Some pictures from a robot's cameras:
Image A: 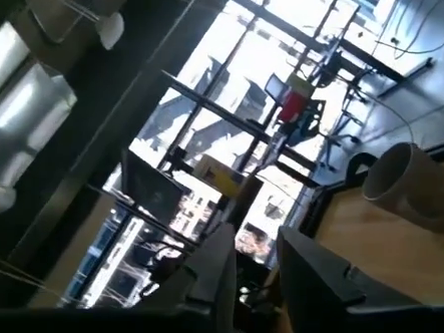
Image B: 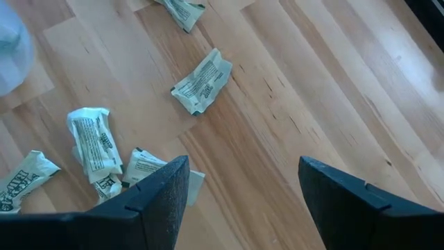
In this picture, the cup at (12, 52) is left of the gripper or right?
left
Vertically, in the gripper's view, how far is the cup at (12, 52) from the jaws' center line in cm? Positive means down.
-4.8
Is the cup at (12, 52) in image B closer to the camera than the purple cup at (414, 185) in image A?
yes
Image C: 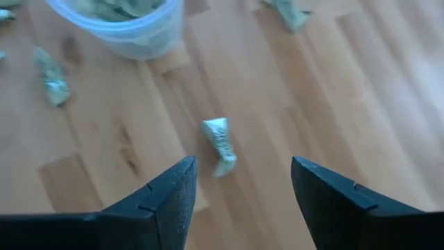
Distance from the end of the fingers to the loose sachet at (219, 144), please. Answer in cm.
11.9
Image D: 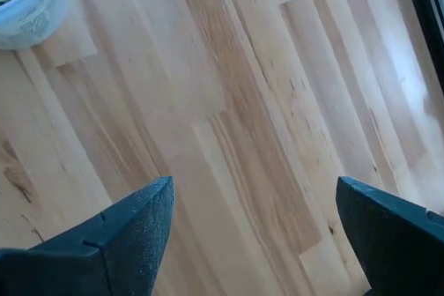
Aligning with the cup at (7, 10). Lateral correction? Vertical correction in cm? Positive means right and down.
[-12.4, -6.6]
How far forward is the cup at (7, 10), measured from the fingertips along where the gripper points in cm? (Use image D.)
6.0
